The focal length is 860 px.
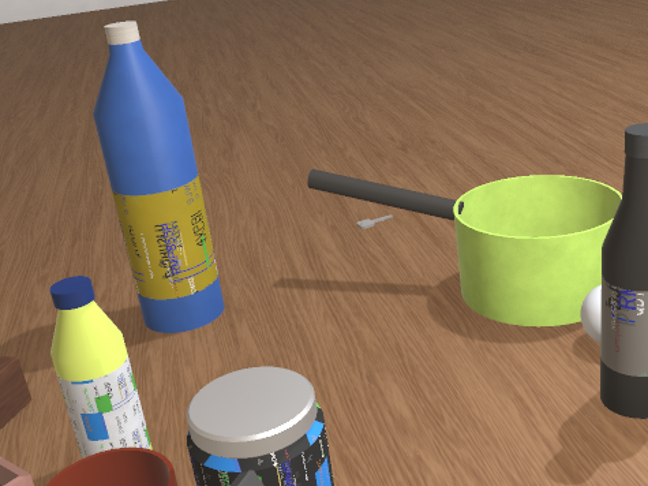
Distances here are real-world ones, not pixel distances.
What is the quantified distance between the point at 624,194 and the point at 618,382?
0.154 m

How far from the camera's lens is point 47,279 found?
108.9 cm

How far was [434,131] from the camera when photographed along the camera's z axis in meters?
1.459

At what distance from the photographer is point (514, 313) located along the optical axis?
83.4cm

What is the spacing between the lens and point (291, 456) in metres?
0.484

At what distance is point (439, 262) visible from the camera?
0.990m

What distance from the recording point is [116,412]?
26.35 inches

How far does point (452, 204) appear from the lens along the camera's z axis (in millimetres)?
898

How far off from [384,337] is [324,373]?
80 mm

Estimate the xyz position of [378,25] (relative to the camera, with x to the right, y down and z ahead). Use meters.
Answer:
(0.155, -0.612, 2.449)

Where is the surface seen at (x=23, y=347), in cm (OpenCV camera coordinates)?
(-31.8, 11.1, 92.9)

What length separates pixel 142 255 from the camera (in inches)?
34.86

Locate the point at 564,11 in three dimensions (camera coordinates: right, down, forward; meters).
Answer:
(0.645, -0.620, 2.312)

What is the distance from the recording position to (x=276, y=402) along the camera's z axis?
502 mm
